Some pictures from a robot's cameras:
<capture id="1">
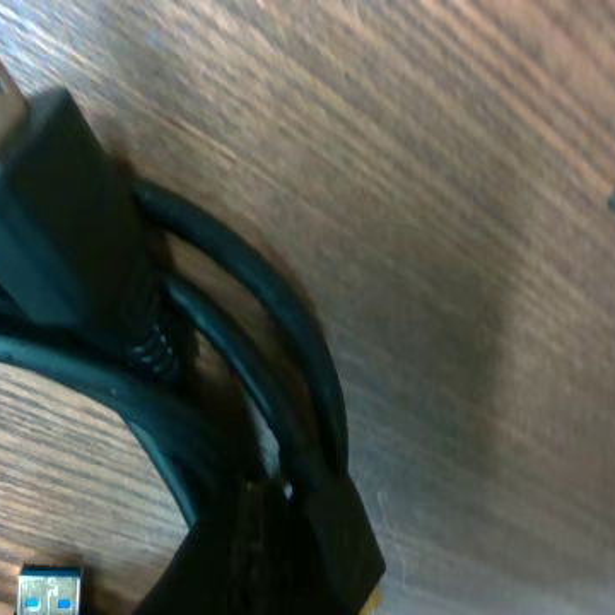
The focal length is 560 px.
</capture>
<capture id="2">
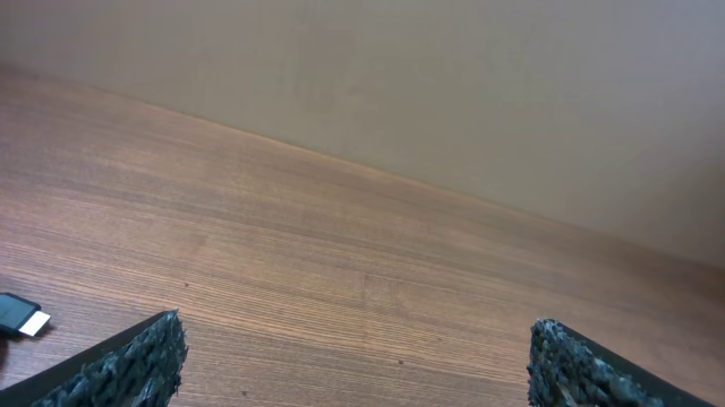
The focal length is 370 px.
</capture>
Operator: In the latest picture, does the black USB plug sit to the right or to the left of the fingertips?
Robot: left
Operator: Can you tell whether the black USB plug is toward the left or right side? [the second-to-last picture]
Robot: left
